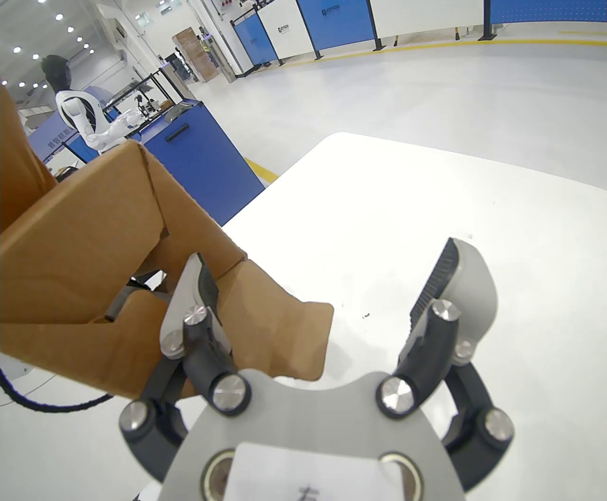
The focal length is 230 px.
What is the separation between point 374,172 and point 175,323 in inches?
20.86

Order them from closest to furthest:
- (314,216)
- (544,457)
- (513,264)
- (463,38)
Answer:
(544,457) < (513,264) < (314,216) < (463,38)

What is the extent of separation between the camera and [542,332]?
26.1 cm

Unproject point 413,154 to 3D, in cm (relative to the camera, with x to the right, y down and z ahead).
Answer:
(23.0, -19.9, 52.3)

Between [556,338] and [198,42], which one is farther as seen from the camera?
[198,42]

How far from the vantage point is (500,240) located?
1.121ft

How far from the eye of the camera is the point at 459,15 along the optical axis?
7.751 ft

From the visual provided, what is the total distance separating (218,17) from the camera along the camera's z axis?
4.150m

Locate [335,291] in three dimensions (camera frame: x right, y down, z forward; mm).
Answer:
(41, 84, 393)

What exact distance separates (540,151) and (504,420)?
5.618ft

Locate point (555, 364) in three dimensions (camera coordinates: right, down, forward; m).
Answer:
(0.266, 0.134, 0.239)

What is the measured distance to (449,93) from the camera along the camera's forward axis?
1837mm

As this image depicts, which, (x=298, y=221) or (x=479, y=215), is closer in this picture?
(x=479, y=215)

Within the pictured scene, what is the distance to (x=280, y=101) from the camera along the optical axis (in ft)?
10.506

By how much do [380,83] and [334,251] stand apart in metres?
2.704

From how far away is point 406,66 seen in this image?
8.071ft

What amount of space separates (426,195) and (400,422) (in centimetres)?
45.7

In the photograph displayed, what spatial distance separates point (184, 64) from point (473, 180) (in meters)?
6.594

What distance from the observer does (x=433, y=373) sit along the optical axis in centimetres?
6.2

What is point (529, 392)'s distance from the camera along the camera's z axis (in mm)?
235

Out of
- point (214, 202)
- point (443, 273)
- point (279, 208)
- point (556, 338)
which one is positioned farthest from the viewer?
point (214, 202)

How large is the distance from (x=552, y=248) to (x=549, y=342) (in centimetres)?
13.4

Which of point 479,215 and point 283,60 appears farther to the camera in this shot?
point 283,60
